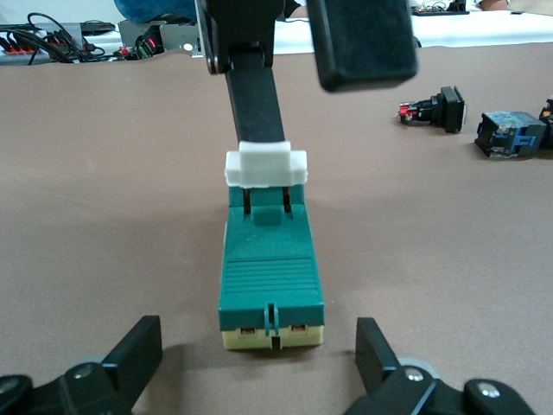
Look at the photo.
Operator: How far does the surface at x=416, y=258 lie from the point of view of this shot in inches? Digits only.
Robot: 7.6
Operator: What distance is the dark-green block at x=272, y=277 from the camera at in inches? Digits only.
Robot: 5.7
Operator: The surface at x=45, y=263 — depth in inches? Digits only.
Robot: 7.7
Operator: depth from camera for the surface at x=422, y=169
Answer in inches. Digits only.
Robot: 11.0
